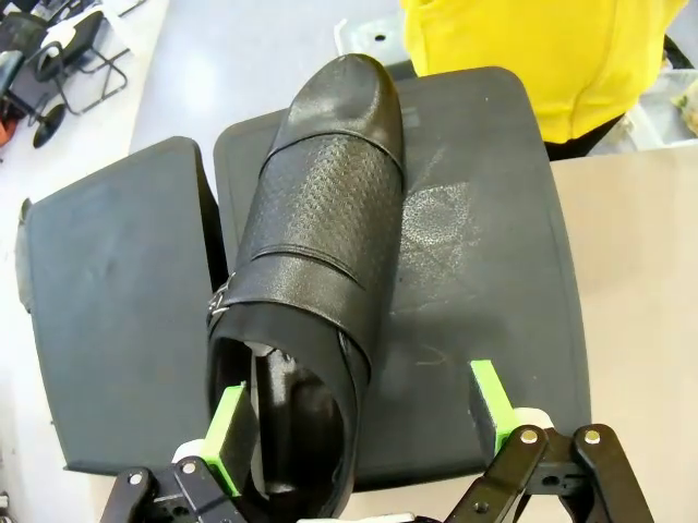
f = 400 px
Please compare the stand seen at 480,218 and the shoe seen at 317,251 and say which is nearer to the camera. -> The shoe.
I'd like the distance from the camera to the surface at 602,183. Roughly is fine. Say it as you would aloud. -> Thirty-one centimetres.
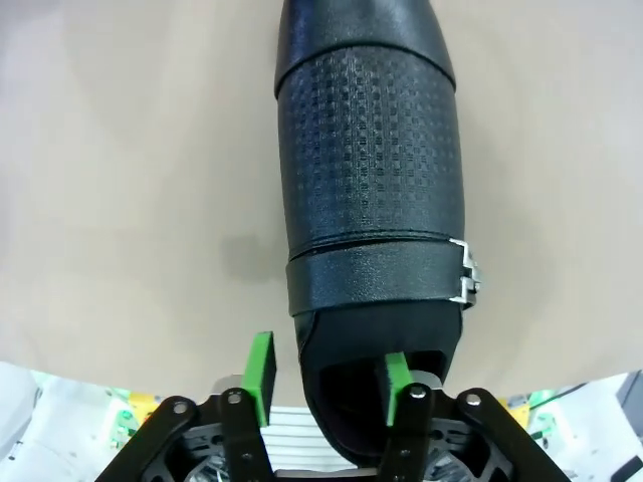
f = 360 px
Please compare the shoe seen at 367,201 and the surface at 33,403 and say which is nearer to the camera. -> The shoe seen at 367,201.
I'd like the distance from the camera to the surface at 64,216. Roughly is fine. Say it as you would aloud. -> Twenty centimetres.
